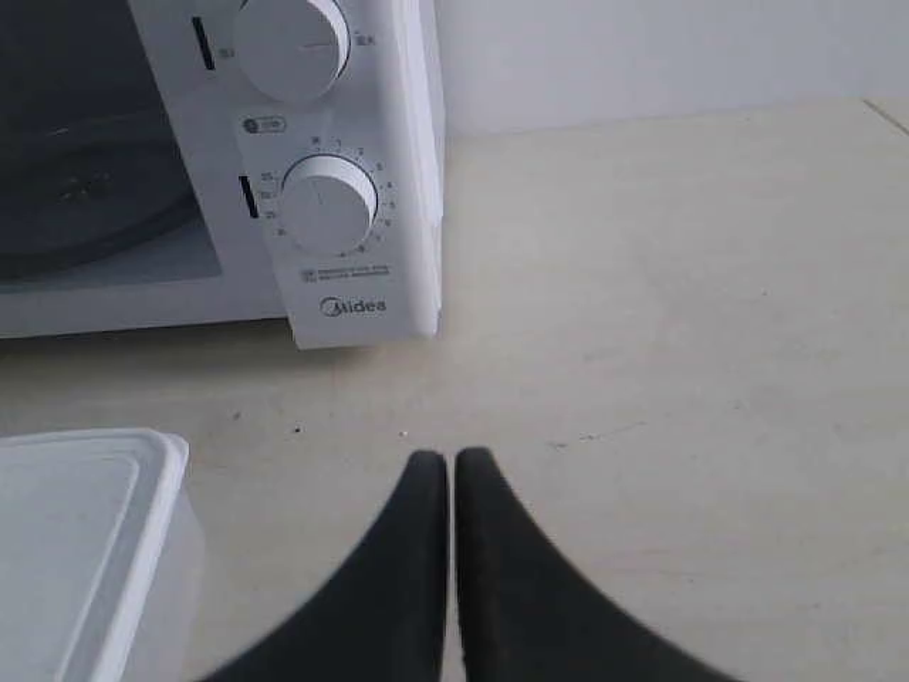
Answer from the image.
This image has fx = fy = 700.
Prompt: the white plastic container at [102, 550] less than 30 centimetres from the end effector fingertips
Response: Yes

